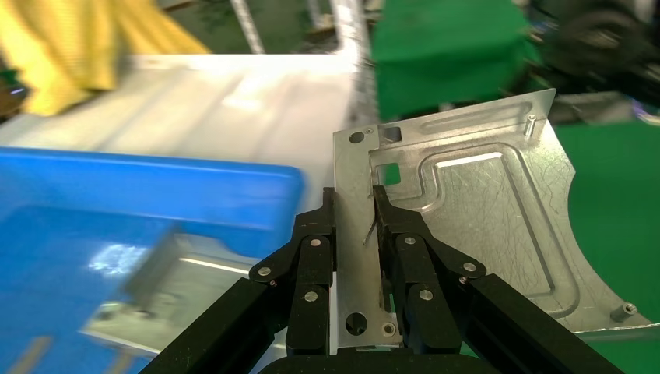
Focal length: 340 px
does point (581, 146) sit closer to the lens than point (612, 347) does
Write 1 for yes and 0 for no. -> 0
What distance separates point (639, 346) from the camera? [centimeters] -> Close to 40.7 centimetres.
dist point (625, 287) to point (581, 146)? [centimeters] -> Roughly 31.9 centimetres in a straight line.
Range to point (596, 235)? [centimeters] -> 52.5 centimetres, roughly.
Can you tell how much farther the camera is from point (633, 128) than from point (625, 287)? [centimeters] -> Estimated 20.6 centimetres.
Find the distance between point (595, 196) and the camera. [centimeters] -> I'd say 57.6 centimetres.
